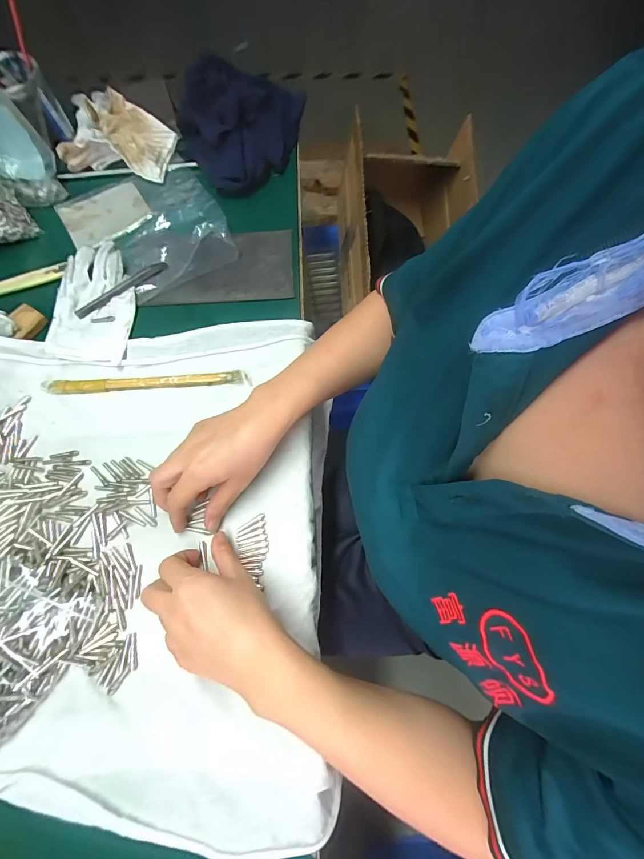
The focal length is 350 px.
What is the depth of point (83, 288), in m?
0.418
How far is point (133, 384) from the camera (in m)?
0.393
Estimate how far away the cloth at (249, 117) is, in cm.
47.5
